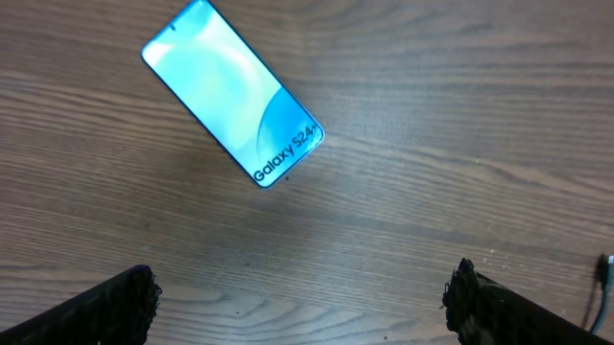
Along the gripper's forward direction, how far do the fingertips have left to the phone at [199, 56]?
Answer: About 20.4 cm.
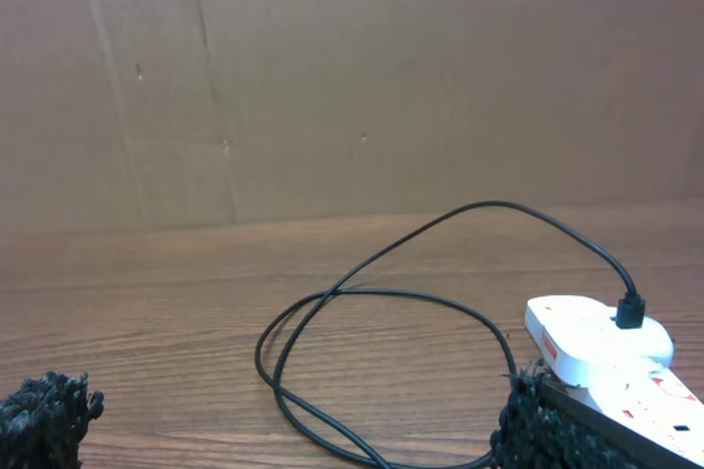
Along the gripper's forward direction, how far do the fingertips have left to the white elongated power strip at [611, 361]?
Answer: About 14.2 cm.
